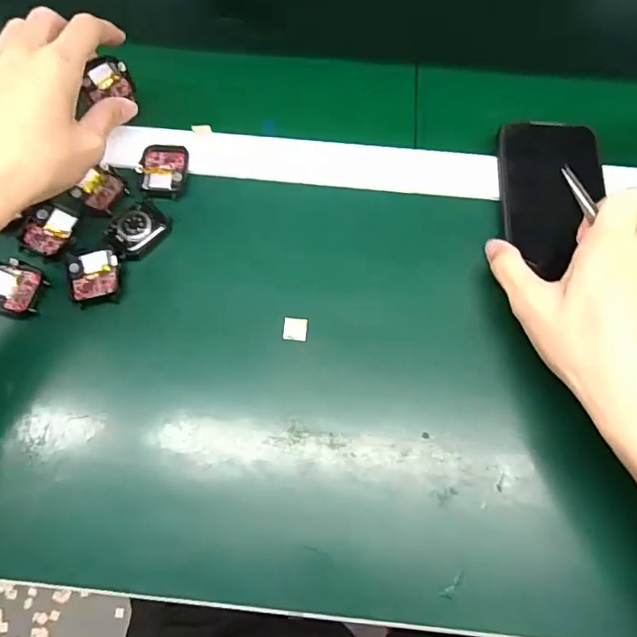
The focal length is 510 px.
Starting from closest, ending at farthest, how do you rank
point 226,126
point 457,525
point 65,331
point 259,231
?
point 457,525
point 65,331
point 259,231
point 226,126

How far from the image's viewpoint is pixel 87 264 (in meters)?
0.366

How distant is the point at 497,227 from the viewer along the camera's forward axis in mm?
383

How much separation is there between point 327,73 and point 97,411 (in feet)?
1.164

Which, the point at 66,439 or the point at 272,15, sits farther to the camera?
the point at 272,15

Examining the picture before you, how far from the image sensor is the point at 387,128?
19.35 inches

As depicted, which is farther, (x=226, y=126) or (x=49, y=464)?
(x=226, y=126)

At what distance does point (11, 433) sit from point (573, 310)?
367mm

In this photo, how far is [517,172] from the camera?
15.38 inches

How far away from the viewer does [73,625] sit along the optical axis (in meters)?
0.949

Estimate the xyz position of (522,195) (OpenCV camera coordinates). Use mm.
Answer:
(154, -93, 383)

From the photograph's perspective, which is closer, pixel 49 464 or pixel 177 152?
pixel 49 464

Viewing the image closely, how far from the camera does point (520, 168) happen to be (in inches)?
15.39

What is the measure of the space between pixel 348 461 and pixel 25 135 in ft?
0.954

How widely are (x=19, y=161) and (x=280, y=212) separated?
179 millimetres

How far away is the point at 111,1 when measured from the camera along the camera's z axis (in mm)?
1030

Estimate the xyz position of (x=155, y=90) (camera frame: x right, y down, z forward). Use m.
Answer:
(-0.134, -0.187, 0.409)

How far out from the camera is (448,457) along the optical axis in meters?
0.334

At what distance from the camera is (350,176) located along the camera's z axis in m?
0.405

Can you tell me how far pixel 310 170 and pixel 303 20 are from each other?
43.61 inches

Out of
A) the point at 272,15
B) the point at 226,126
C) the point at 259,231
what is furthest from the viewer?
the point at 272,15

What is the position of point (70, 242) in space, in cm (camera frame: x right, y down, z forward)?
(-18.4, -5.6, 37.2)

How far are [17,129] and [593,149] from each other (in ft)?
1.358
